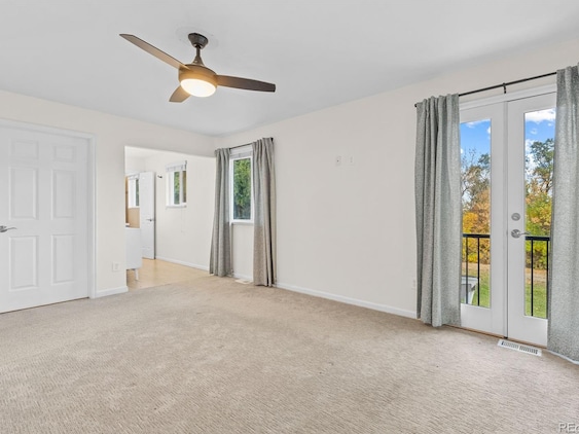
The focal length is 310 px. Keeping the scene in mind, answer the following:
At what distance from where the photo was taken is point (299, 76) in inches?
121

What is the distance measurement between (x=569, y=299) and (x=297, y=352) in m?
2.08

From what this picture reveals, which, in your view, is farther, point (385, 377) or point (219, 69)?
point (219, 69)

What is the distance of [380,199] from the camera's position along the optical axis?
3529mm

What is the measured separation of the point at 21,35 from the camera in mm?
2380

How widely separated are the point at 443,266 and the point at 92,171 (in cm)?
434

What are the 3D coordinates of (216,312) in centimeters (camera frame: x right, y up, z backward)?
(-81, -106, -349)

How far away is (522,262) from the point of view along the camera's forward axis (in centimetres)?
263

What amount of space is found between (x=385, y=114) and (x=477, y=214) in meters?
1.44

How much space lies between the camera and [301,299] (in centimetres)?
401

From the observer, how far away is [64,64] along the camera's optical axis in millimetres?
2832

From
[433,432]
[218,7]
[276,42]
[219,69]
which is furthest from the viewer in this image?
[219,69]

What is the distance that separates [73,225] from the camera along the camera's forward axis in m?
4.04

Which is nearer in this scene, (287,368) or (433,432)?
(433,432)

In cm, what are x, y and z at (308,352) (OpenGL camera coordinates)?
(15, -108, -248)

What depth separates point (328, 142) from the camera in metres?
4.03

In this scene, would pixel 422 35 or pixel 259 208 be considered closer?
pixel 422 35

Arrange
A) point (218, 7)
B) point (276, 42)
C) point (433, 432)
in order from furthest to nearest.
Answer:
1. point (276, 42)
2. point (218, 7)
3. point (433, 432)

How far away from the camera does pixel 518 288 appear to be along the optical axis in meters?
2.65

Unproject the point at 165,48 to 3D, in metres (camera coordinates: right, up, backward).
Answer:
(-1.00, 1.35, -2.53)

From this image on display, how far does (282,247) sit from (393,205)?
1840 millimetres

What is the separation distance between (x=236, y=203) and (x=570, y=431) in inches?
188

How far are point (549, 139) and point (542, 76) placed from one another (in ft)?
1.68
